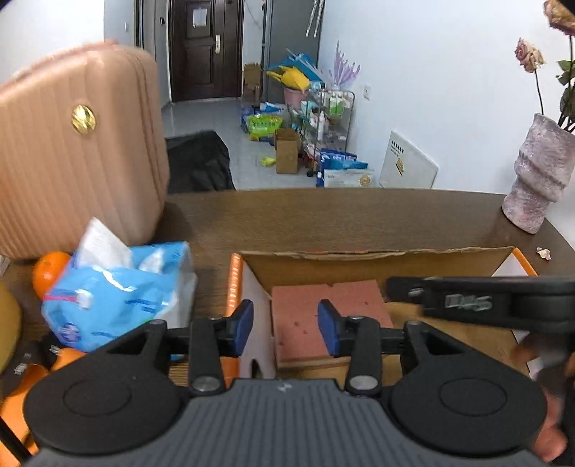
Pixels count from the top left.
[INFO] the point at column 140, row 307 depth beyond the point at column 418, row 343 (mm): 103
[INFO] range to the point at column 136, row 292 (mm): 182
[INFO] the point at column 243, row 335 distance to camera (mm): 106
